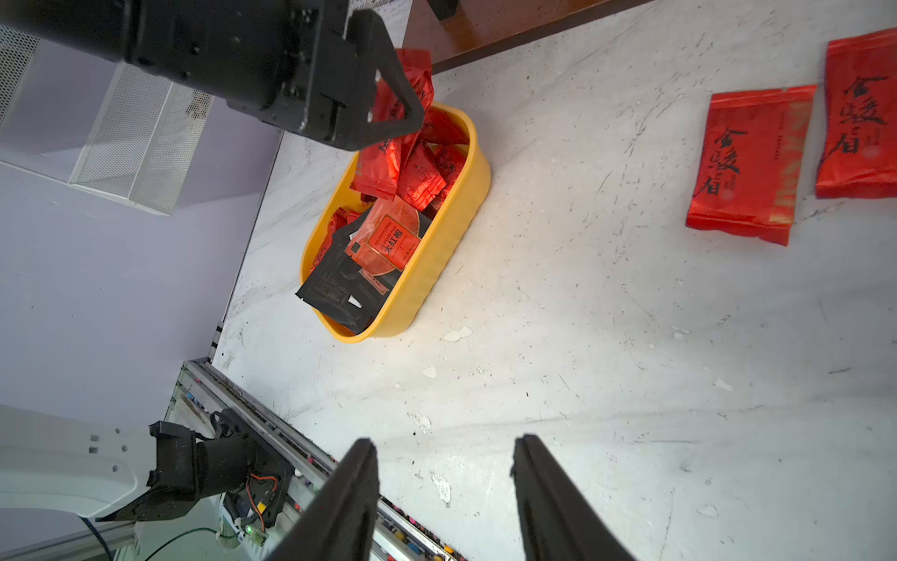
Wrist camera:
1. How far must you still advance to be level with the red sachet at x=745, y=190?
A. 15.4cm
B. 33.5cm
A
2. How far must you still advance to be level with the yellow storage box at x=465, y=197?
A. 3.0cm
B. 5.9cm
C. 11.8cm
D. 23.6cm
D
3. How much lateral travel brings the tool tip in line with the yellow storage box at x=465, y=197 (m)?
Right 0.019m
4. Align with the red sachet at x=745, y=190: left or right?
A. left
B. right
B
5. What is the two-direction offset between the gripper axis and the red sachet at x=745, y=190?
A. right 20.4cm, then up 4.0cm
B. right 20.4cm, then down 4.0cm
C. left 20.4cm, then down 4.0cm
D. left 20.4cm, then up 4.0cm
A
